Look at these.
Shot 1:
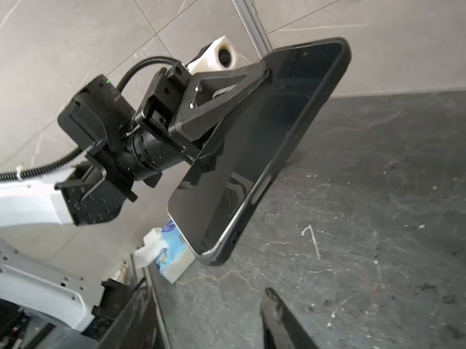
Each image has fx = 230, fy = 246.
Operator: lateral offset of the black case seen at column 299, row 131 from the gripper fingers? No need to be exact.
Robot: right by 50 mm
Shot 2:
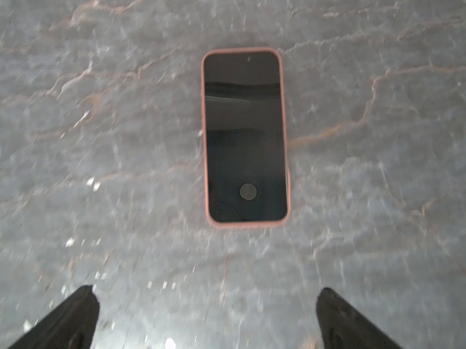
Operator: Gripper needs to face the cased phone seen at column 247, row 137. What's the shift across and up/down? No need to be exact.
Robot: right by 33 mm, then up by 19 mm
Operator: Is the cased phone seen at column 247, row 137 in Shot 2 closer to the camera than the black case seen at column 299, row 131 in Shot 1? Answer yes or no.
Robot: no
